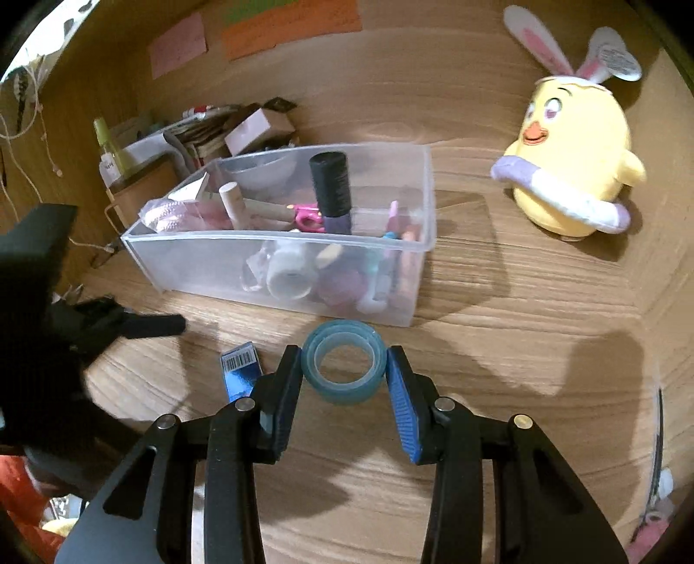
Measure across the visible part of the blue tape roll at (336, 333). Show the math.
Actual size ~ 3.9 cm
Edge pixels: (343, 319), (343, 404)
Size in pixels = 404 - 319 = 85 px
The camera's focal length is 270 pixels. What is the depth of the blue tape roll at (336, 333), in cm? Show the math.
Depth = focal length * actual size / size in pixels = 270 * 3.9 / 85 = 12.4 cm
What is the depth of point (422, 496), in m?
0.101
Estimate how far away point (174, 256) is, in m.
0.182
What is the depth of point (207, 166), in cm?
27.1
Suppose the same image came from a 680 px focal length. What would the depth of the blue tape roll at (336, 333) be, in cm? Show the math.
Depth = focal length * actual size / size in pixels = 680 * 3.9 / 85 = 31.2 cm
